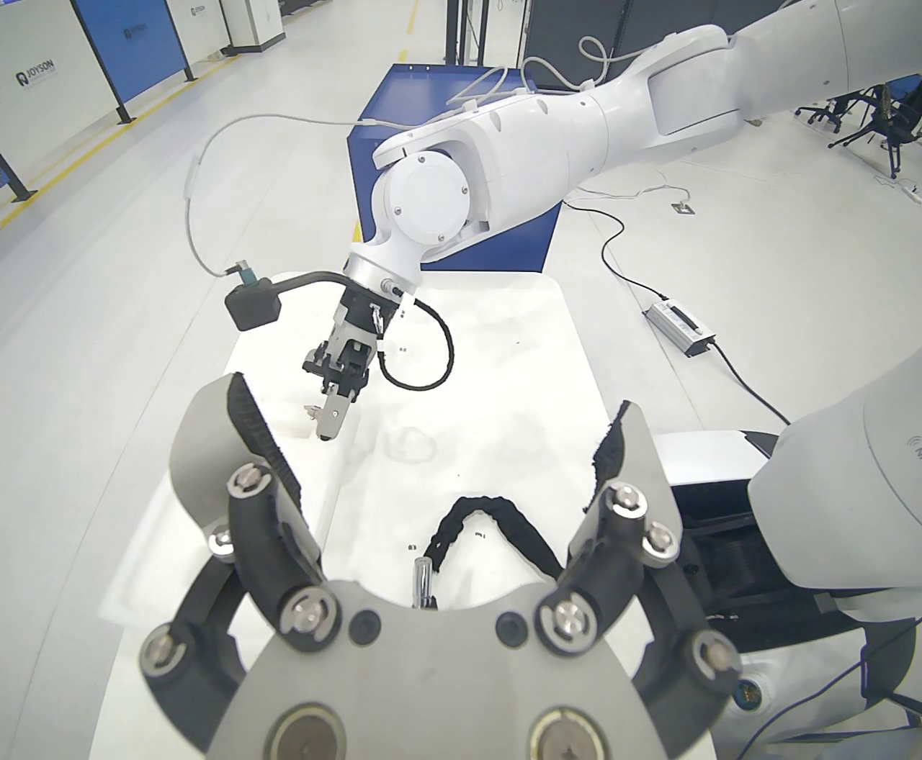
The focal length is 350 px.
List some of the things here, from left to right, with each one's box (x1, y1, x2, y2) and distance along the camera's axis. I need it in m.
1. blue partition panel: [347, 63, 560, 272], 0.852 m
2. silver power adapter: [643, 299, 715, 357], 1.422 m

